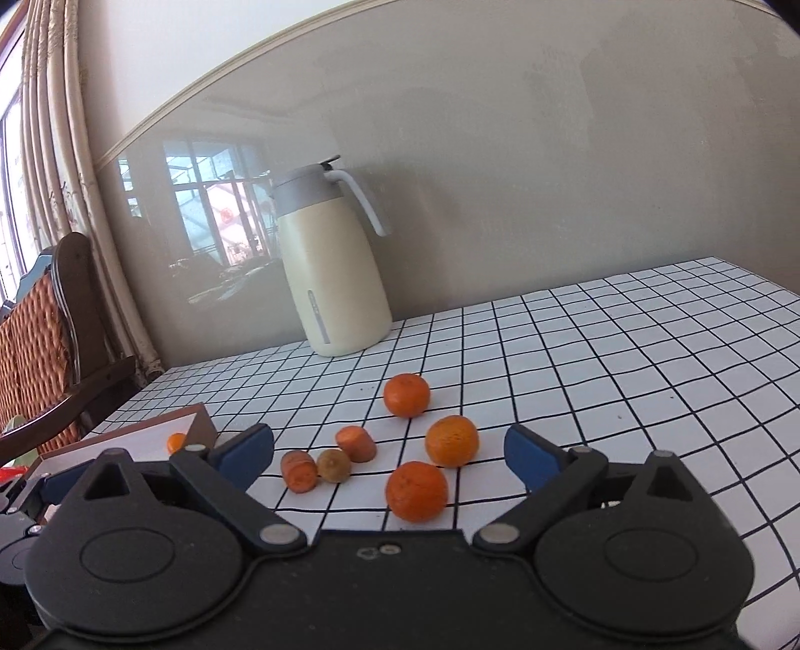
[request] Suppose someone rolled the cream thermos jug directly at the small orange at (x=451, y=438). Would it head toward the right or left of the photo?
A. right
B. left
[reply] A
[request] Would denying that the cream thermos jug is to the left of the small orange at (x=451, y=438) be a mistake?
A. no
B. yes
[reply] B
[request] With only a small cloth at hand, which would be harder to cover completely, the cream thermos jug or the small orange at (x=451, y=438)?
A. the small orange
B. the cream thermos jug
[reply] B
